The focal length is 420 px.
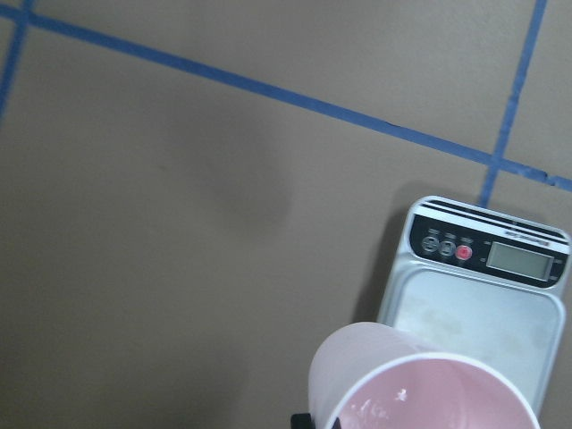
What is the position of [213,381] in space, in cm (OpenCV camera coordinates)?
(-6.2, 13.8, 35.0)

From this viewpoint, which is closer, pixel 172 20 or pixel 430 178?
pixel 172 20

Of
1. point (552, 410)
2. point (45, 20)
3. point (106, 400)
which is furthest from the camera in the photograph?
point (552, 410)

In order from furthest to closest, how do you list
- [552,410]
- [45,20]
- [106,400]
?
[552,410], [106,400], [45,20]

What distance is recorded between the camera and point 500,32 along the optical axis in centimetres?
34.9

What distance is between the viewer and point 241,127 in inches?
13.27

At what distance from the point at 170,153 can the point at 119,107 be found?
0.173 feet

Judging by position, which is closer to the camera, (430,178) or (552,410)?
(430,178)

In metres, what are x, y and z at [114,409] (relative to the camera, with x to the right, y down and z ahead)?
(-0.143, 0.161, 0.345)

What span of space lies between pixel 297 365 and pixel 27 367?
0.22 meters

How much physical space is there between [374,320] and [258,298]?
10.2cm

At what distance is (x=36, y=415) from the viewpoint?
34.0cm

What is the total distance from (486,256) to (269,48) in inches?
9.70

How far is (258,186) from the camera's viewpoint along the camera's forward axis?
34.1 centimetres

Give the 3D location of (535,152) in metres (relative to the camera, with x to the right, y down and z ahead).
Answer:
(0.216, -0.056, 0.360)

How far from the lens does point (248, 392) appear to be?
0.35 meters

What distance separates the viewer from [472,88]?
35.1 centimetres

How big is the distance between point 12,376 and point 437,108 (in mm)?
414

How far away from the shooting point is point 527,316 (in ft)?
1.11

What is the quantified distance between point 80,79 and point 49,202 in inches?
3.92

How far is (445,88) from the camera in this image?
349mm

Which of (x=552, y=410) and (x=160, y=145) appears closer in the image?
(x=160, y=145)

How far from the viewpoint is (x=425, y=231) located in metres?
0.34
